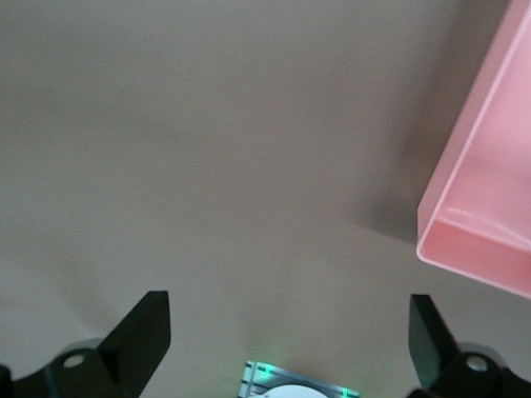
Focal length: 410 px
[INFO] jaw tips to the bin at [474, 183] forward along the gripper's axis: 14.3 inches
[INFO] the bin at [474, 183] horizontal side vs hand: Right
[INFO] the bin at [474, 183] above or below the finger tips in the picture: Above
